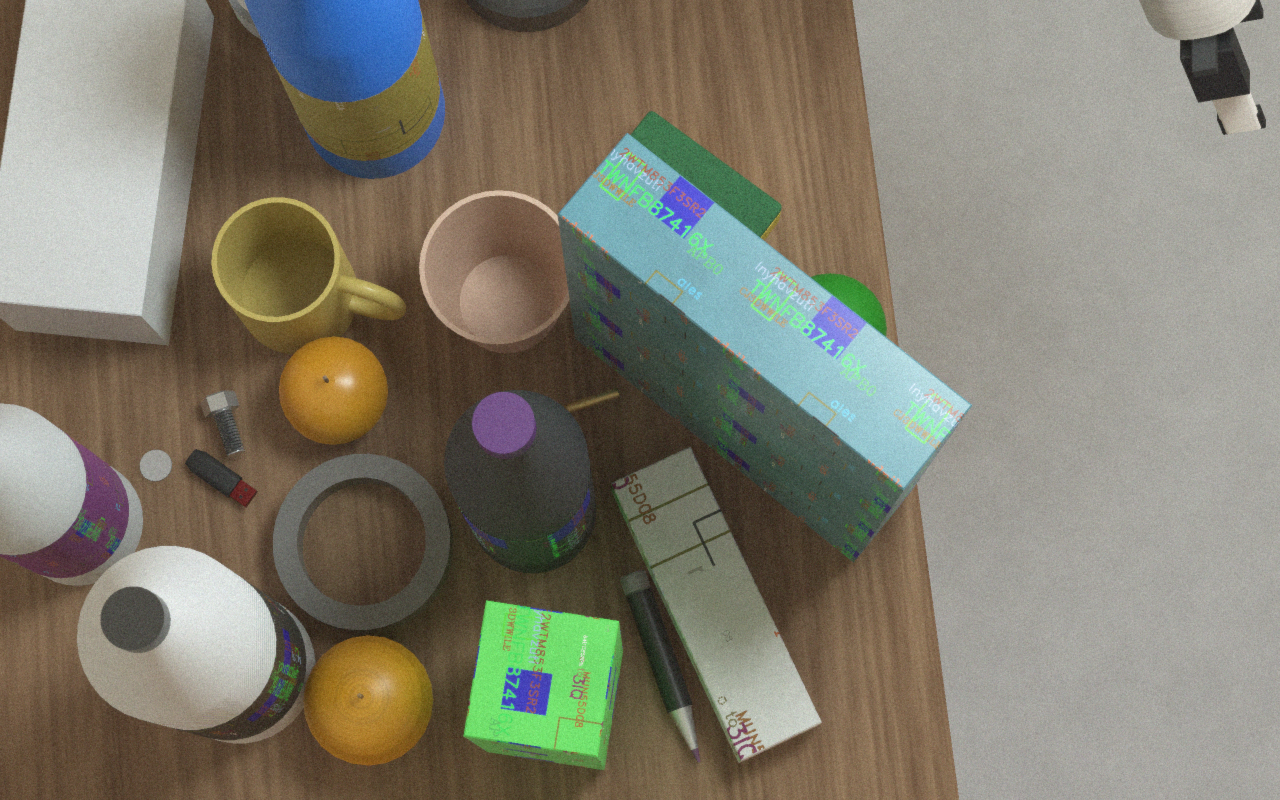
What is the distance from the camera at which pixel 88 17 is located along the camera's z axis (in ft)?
4.713

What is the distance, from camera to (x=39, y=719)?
1.444 m

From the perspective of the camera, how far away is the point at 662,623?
4.727 ft

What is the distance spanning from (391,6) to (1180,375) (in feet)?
3.701

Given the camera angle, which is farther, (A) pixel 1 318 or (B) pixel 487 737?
(A) pixel 1 318

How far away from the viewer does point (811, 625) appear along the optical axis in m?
1.452

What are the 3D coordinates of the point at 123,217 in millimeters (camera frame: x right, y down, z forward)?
(-299, -106, 1414)

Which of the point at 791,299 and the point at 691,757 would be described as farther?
the point at 691,757

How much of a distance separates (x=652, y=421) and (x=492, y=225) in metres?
0.153

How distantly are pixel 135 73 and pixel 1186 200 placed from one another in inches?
44.39

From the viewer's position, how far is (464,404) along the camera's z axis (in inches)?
58.16

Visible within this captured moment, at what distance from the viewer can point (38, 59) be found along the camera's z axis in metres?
1.432

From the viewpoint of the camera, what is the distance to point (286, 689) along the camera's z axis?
1.358 m

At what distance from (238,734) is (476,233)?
1.062 feet

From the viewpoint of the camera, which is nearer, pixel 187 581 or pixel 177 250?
pixel 187 581

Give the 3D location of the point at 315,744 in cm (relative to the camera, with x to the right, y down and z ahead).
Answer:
(-19.1, 20.3, 144.0)

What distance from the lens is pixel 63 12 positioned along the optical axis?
1.437 metres
